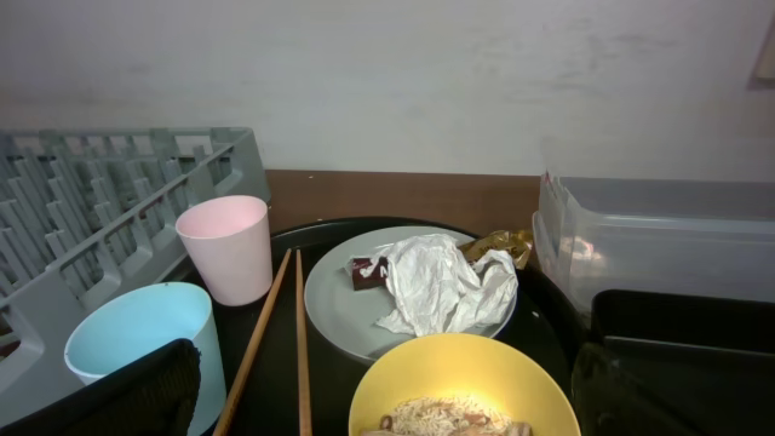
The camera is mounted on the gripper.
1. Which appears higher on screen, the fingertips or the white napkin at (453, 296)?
The white napkin at (453, 296).
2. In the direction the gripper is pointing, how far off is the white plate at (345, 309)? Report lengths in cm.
Approximately 21.5cm.
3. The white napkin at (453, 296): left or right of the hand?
Right.
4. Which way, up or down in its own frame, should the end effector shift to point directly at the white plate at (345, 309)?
Down.
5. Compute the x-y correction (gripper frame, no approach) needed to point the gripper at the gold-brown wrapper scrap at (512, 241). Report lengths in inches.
Right 5.2in, then down 4.8in.
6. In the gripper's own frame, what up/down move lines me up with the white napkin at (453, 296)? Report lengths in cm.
Down 11.9cm.
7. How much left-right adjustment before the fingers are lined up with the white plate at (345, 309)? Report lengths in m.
Left 0.036m.
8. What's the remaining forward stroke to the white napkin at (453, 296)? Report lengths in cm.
Approximately 19.0cm.
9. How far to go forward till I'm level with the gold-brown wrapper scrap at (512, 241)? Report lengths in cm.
Approximately 29.0cm.
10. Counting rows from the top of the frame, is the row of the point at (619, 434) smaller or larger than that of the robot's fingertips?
Larger.
